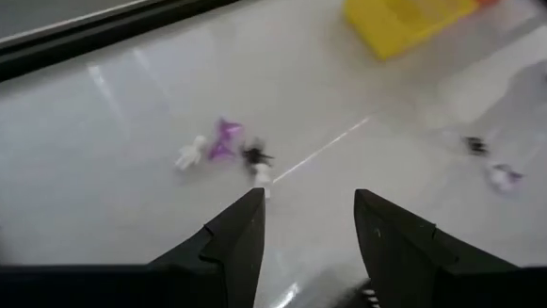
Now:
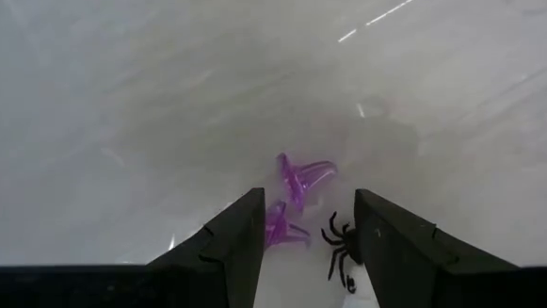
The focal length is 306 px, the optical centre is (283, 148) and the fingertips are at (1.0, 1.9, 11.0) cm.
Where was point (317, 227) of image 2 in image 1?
[237, 151]
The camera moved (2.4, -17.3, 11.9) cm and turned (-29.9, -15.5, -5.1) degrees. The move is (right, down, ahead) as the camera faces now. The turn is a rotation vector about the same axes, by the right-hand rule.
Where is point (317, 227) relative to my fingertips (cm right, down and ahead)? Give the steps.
In image 1: (237, 151)
Lens distortion: small
Without the rotation = (237, 151) rotated by (29.9, 15.5, 5.1) degrees = (330, -25)
Parallax in y = -25 − 227 = -252 px
Pixels from centre = -25 − 148 = -173 px
Depth = (focal length × move down − pixels from centre × move ahead) ÷ parallax = (306 × (-17.3) − (-173) × 11.9) ÷ (-252) = (-5293.8 − (-2058.7)) ÷ (-252) = -3235.1 ÷ (-252) = 12.8 cm
Right of the camera = (x − centre x) × depth ÷ focal length = (317 − 283) × 12.8 ÷ 306 = 1.4 cm
Down from the camera = (y − centre y) × depth ÷ focal length = (227 − 148) × 12.8 ÷ 306 = 3.3 cm
From the fingertips = (right, down, depth) − fingertips = (1.4, 3.3, 12.8) − (1.0, 1.9, 11.0) = (0.4, 1.4, 1.8) cm
If I closed now, would that point be between the fingertips? no
